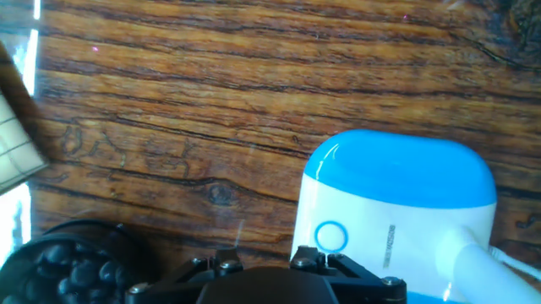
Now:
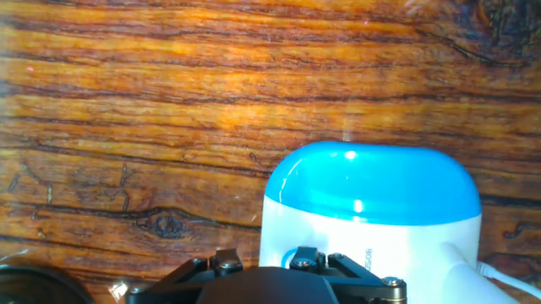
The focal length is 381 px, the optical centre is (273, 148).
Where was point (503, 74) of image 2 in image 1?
[527, 77]
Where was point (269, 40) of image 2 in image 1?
[317, 37]
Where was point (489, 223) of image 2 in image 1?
[504, 212]
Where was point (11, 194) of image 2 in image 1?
[91, 158]
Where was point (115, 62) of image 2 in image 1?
[185, 50]
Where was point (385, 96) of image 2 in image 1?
[417, 92]
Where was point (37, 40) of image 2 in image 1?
[121, 28]
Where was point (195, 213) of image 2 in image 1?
[243, 185]
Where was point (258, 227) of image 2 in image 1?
[295, 201]
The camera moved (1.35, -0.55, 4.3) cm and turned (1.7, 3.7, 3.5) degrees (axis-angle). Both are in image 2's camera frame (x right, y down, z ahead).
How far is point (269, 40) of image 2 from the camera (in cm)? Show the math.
Match in image 1: (317, 37)
Lens distortion: small
Without the rotation = (317, 37) rotated by (-1.7, -3.7, -3.5) degrees = (286, 48)
Disparity in x = 286 − 269 = 17 px
Pixels from centre = 286 − 273 = 13 px
Depth = (focal length × move right − pixels from centre × move ahead) ÷ disparity = (381 × 1.35 − 13 × 4.3) ÷ 17 = (514.35 − 55.9) ÷ 17 = 458.45 ÷ 17 = 27.0 cm
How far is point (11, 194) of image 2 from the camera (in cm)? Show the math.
Match in image 1: (91, 158)
Lens distortion: small
Without the rotation = (91, 158) rotated by (-1.7, -3.7, -3.5) degrees = (61, 182)
Disparity in x = 61 − 11 = 50 px
Pixels from centre = 61 − 273 = -212 px
Depth = (focal length × move right − pixels from centre × move ahead) ÷ disparity = (381 × 1.35 − (-212) × 4.3) ÷ 50 = (514.35 − (-911.6)) ÷ 50 = 1425.95 ÷ 50 = 28.5 cm
